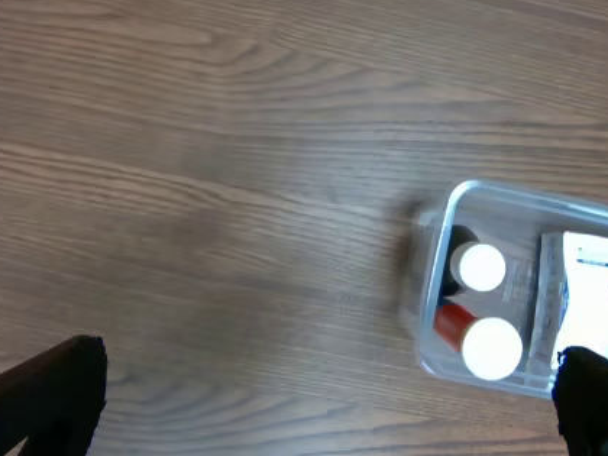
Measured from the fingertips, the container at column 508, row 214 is 13.9 inches away.
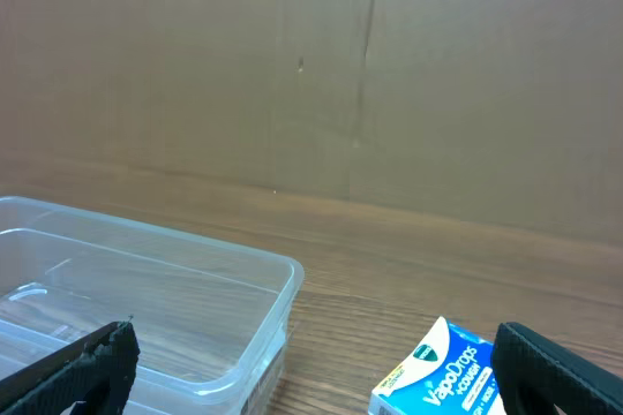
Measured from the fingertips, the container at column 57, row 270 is 15.2 inches away.
